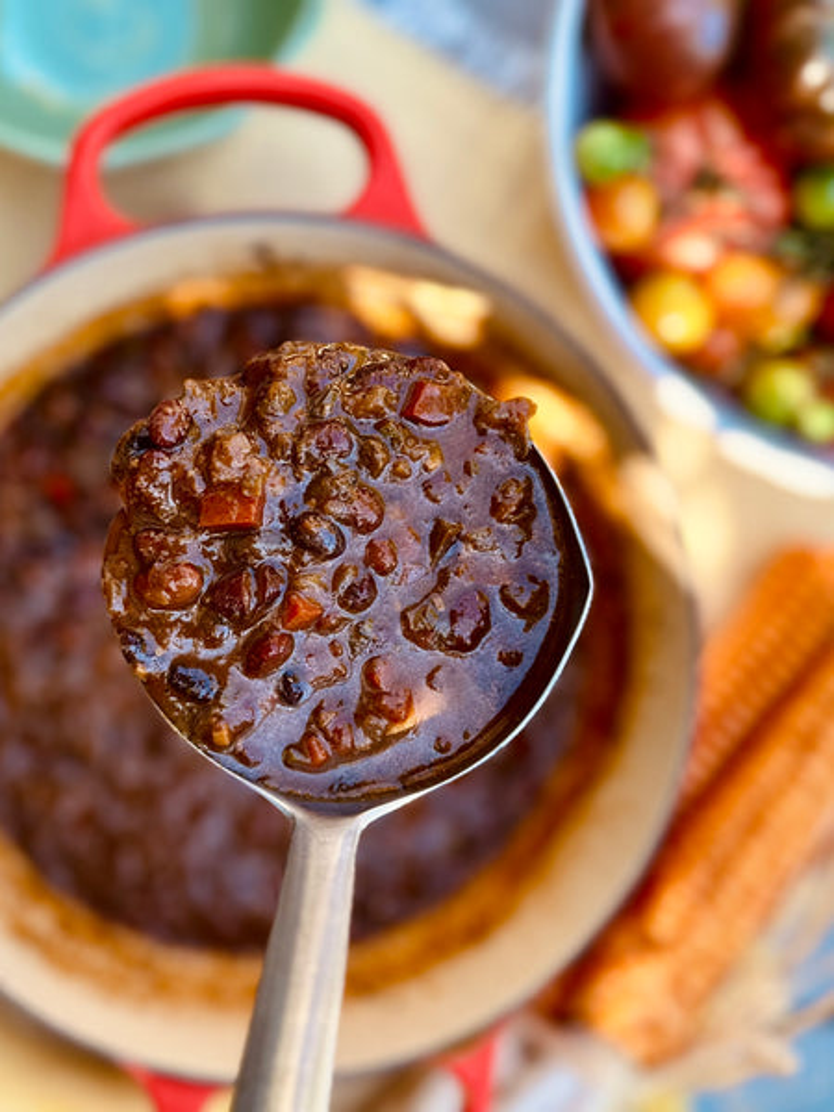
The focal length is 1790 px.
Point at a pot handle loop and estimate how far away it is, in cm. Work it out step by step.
Position in the image: (215, 91)
Opposite edges: (71, 158), (386, 132)
Span in the image = √((386 − 71)² + (158 − 132)²) = 316 px
Actual span ≈ 10.4 cm
Distance = focal length × actual span / span in the image = 1790 × 10.4 / 316 = 58.9 cm
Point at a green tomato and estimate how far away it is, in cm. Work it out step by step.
Position in the image: (610, 151)
Opposite edges: (577, 154), (649, 147)
Span in the image = √((649 − 577)² + (154 − 147)²) = 72 px
Actual span ≈ 2.6 cm
Distance = focal length × actual span / span in the image = 1790 × 2.6 / 72 = 64.6 cm
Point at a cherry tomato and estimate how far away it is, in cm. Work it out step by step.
Position in the image: (673, 312)
Opposite edges: (642, 278), (705, 341)
Span in the image = √((705 − 642)² + (341 − 278)²) = 89 px
Actual span ≈ 3.2 cm
Distance = focal length × actual span / span in the image = 1790 × 3.2 / 89 = 64.4 cm
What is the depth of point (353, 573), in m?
0.488
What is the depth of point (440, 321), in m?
0.626
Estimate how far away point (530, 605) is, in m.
0.501
